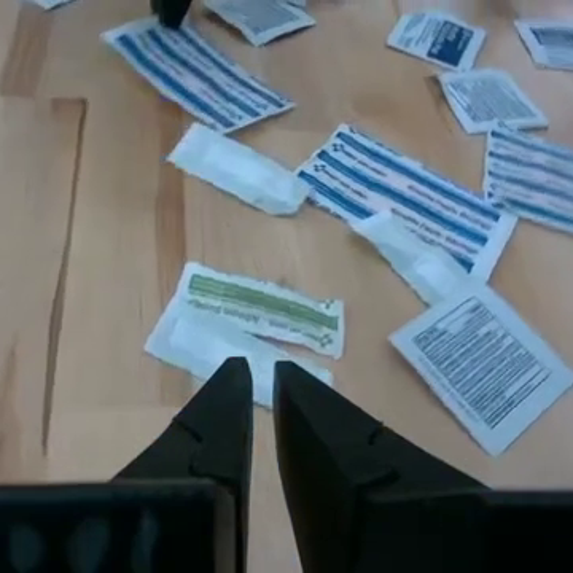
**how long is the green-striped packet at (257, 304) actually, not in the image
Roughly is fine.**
6 cm

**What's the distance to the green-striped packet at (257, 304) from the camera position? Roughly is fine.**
18 cm

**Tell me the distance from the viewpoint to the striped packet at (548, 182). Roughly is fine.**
24 cm

